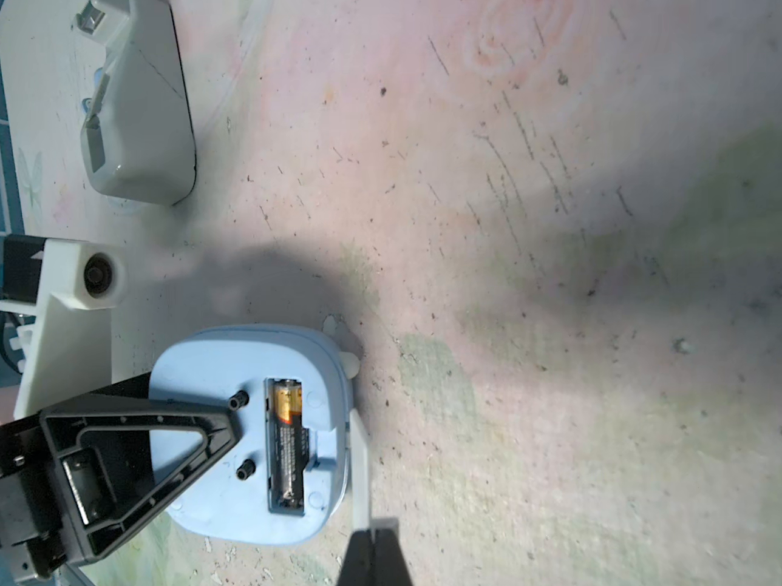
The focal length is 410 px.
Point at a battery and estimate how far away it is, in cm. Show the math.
Location: (290, 440)
Opposite edges: (285, 379), (290, 514)
Apparent span = √((290 - 285)² + (514 - 379)²) = 135 px
Real span ≈ 5.6 cm
Distance from the camera = focal length · real span / apparent span = 410 · 5.6 / 135 = 17.0 cm
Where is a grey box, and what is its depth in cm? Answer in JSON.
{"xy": [147, 106], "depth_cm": 25.6}
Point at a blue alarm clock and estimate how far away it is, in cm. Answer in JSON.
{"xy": [211, 372], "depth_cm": 18.6}
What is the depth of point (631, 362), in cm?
13.4
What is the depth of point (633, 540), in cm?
13.8
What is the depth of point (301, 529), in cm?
17.8
